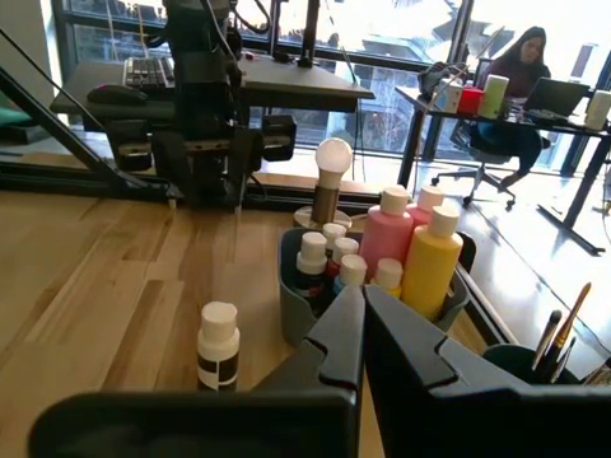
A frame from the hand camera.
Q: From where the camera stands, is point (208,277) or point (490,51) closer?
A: point (208,277)
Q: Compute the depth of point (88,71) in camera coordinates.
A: ~118 cm
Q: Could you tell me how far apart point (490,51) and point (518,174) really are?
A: ~113 cm
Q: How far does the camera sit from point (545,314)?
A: ~201 cm
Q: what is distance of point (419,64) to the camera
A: ~339 cm
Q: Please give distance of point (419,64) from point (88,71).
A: ~286 cm
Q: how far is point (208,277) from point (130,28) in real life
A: ~325 cm
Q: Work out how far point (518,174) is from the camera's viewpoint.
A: ~304 cm
